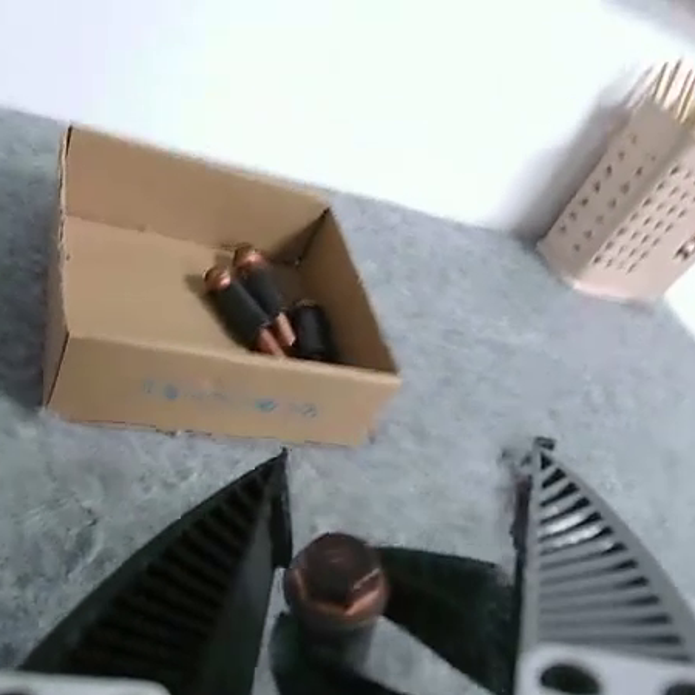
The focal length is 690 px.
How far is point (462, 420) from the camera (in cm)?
42.6
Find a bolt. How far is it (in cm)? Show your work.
Location: (334, 581)
Edge pixels: (308, 544), (368, 630)
Size in pixels = √((368 - 308)² + (630 - 544)²) = 105 px
Real size ≈ 2.1 cm
Depth = focal length × real size / size in pixels = 690 × 2.1 / 105 = 13.8 cm
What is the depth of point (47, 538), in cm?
25.1
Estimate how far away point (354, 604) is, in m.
0.133
